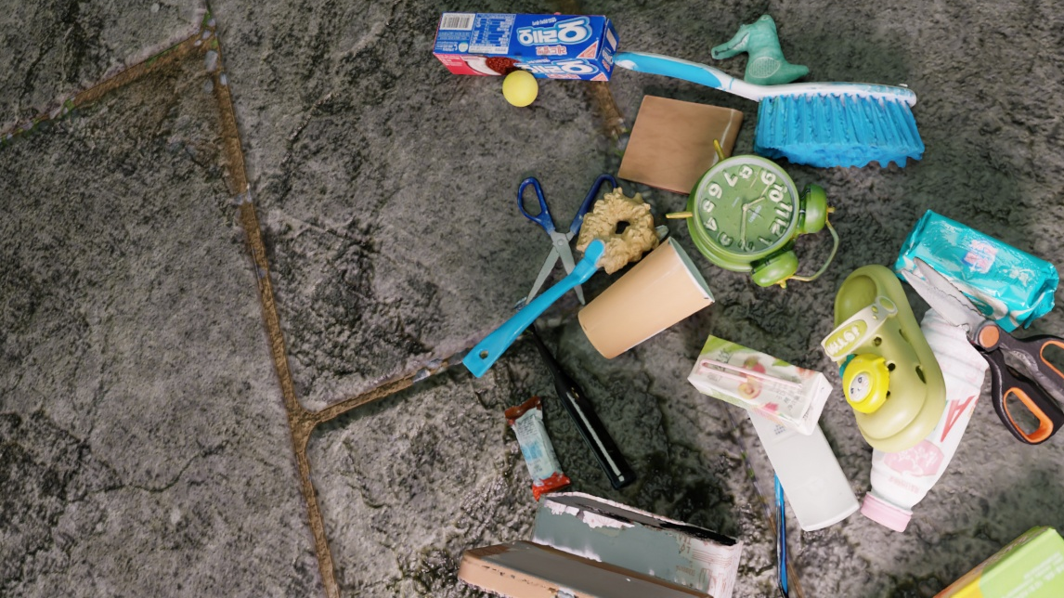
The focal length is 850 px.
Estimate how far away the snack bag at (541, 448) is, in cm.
87.1
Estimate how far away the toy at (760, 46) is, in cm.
90.7
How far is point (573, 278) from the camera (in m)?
0.834
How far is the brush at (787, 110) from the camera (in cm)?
86.2
